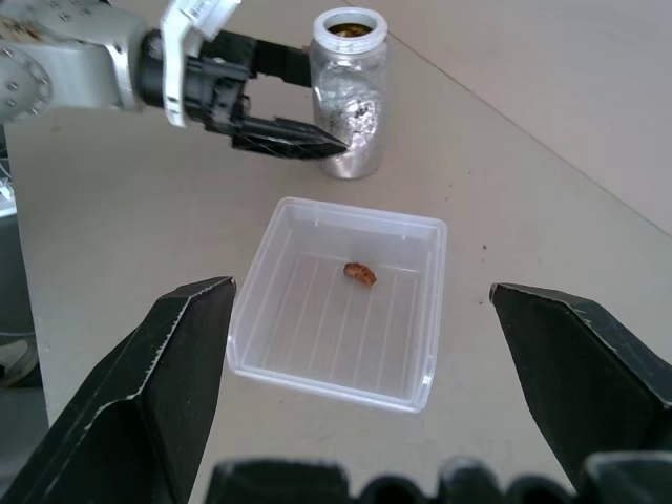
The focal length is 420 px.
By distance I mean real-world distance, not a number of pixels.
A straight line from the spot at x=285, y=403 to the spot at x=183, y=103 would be 18.2 cm long.
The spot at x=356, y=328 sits 26.3 cm from the camera.
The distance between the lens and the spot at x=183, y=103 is 24.1 cm.
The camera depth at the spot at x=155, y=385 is 6.1 cm.
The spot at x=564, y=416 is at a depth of 7.5 cm.
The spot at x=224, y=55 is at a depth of 25.2 cm.
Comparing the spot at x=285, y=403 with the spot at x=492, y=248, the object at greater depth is the spot at x=492, y=248.
